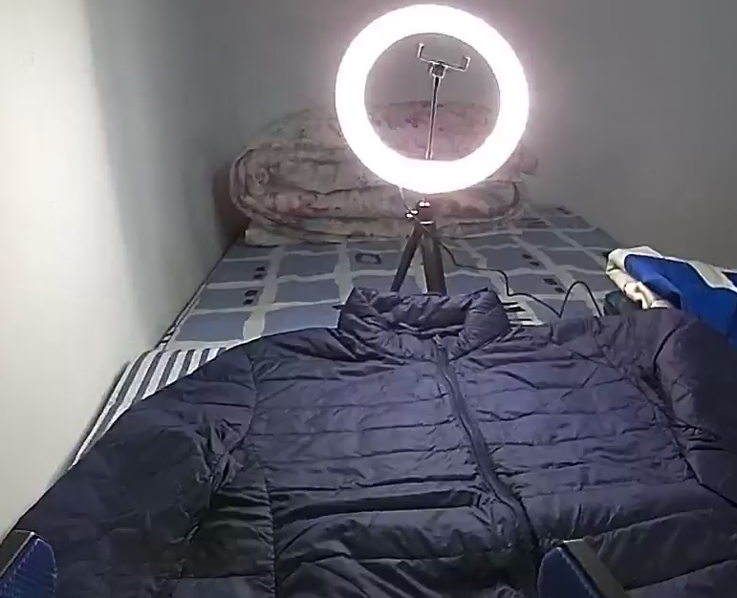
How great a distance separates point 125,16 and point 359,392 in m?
0.697

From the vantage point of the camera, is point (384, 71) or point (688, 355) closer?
point (688, 355)

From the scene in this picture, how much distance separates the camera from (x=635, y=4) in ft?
5.613

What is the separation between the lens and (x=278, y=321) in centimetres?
97.6

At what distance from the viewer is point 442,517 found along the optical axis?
462 mm

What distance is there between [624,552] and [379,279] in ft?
2.664

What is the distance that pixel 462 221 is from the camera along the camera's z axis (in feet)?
4.835

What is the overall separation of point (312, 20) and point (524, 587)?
1710 millimetres

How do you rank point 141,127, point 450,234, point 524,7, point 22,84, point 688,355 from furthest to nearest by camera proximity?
1. point 524,7
2. point 450,234
3. point 141,127
4. point 688,355
5. point 22,84

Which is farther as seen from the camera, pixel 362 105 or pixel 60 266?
pixel 362 105

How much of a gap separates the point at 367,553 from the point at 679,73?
2.043 m

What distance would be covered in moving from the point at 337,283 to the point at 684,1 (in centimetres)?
170.4

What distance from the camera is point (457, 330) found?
820mm

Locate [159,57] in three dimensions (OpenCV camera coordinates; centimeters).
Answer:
(-37.3, -46.4, 99.4)

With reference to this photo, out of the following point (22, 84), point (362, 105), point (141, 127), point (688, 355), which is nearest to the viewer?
point (22, 84)

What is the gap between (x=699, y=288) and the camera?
0.740m

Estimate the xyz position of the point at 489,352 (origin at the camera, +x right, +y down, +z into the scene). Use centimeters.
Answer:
(16.2, 6.7, 77.4)

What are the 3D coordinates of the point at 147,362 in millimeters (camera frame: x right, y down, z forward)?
(-306, 85, 779)

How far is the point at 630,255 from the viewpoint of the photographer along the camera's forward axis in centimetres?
80.9

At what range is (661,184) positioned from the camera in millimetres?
1928

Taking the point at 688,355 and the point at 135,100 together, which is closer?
the point at 688,355

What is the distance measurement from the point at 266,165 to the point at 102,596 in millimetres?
1142

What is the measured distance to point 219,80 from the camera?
1.475 meters
